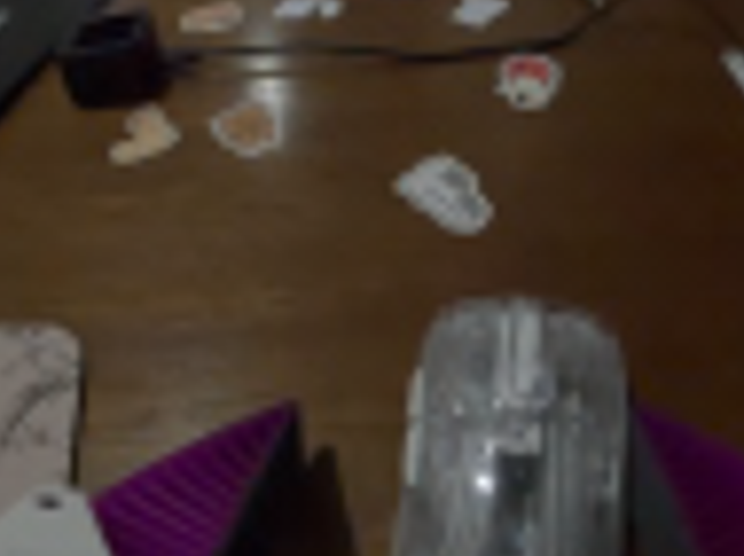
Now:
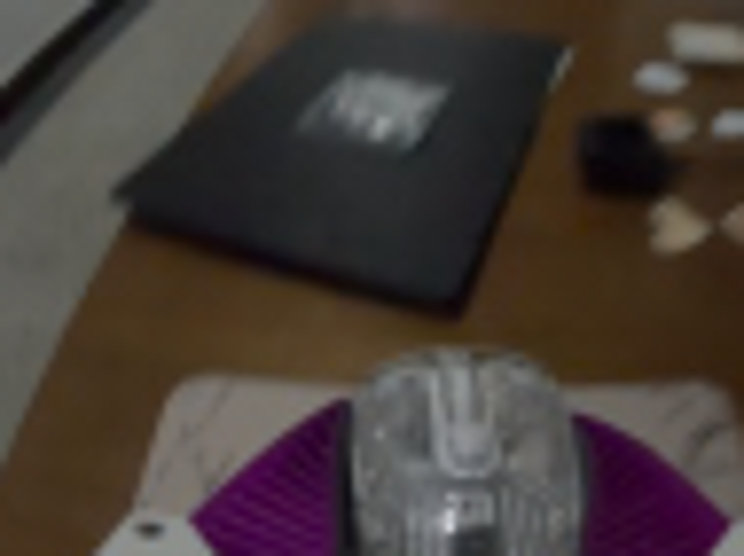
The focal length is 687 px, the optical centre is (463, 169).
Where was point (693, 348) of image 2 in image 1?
[80, 281]
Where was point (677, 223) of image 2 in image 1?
[155, 128]
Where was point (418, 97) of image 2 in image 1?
out of view
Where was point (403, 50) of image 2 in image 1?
out of view
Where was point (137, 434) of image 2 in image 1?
out of view
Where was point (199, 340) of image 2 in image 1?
out of view
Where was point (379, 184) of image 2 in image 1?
out of view
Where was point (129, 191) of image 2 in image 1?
out of view
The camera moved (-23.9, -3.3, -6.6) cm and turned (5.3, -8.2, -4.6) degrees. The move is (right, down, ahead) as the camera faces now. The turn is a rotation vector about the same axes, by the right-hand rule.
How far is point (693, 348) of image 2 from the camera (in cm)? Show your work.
Same point in image 1: (80, 281)
Lens distortion: too large to triangulate
Depth by eye ≈ 32.5 cm
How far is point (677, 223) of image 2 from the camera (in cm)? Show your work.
Same point in image 1: (155, 128)
Lens distortion: too large to triangulate
Depth by eye ≈ 40.3 cm
